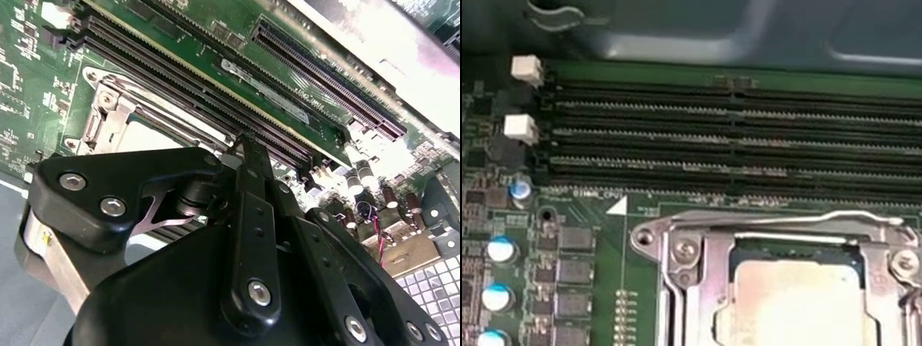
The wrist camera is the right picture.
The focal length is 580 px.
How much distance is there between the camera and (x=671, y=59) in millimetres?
209

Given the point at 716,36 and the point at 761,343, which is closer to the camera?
the point at 761,343

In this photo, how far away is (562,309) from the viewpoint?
6.62 inches

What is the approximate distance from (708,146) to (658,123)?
0.059 feet

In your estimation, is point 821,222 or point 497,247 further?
point 821,222

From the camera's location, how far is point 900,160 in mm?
202

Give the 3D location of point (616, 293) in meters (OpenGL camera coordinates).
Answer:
(-0.024, -0.038, -0.178)

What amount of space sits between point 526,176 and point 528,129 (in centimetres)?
1.6

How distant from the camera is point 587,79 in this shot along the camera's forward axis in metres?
0.20

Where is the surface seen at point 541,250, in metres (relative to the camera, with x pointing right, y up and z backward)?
(-0.048, -0.025, -0.179)

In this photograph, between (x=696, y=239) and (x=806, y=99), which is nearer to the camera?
(x=696, y=239)

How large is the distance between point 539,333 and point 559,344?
0.40 inches

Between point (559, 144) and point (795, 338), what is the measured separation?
0.10 metres

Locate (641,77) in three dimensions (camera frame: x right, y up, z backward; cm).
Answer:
(-1.8, 3.3, -20.4)

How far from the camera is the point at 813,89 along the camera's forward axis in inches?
8.28

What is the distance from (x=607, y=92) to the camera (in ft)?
0.64

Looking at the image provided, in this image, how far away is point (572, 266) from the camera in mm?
173

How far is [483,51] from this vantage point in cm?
20.1

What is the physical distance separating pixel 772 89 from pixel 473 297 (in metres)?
0.12

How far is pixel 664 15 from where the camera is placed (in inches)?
7.47

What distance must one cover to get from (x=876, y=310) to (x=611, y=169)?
0.09 meters
